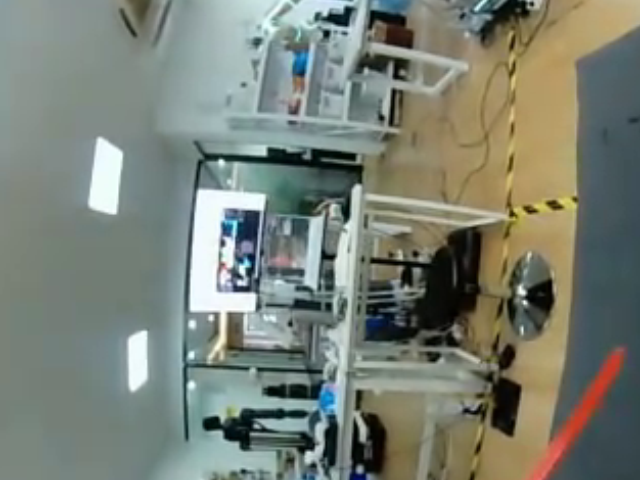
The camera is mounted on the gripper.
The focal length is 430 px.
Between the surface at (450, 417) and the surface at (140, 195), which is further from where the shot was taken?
The surface at (140, 195).
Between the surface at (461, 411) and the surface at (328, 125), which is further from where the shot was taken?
The surface at (328, 125).
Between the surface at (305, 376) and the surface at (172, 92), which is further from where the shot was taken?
The surface at (305, 376).
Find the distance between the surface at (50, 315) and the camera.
~2.63 meters.
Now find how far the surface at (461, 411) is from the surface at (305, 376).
~3.83 meters.
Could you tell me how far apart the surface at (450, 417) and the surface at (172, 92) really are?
~4.23 meters.
